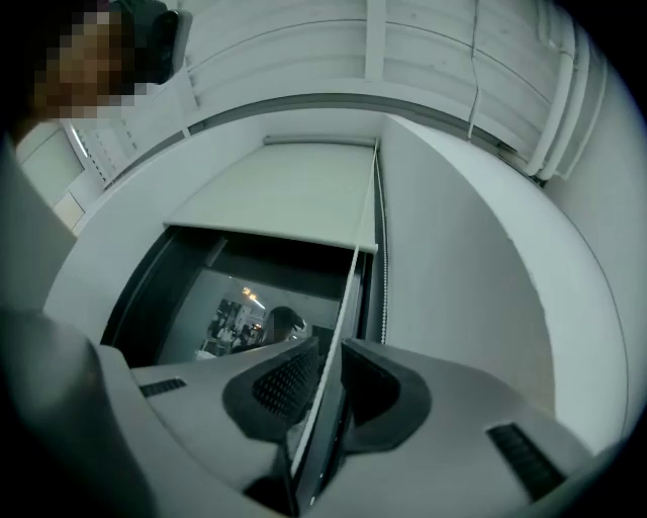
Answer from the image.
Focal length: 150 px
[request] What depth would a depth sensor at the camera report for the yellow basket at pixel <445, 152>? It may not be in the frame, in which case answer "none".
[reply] none
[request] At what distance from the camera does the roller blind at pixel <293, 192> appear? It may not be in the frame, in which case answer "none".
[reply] approximately 44.7 centimeters
